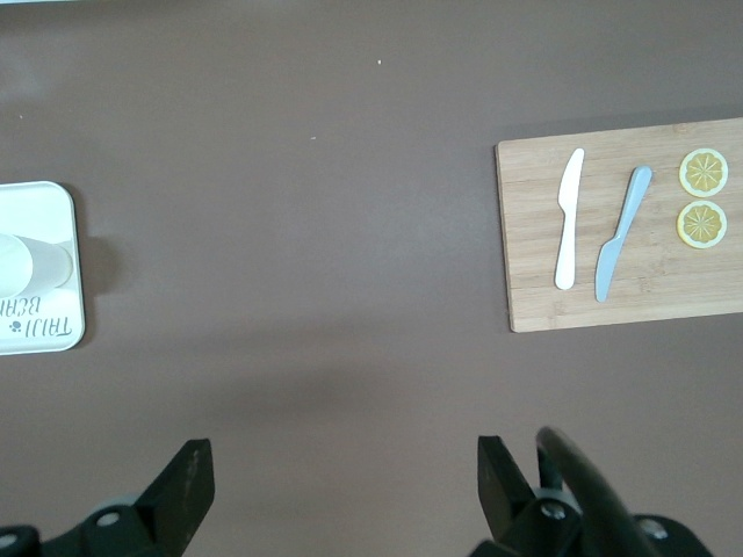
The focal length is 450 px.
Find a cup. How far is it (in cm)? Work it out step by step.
Position in the image: (29, 267)
Edge pixels: (35, 240), (35, 294)
Apparent size = 294 - 240 = 54 px
Real size: about 6.3 cm
Depth = focal length * real size / apparent size = 450 * 6.3 / 54 = 52.5 cm
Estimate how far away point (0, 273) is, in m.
0.539
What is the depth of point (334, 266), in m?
0.576
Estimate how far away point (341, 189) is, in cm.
57.2
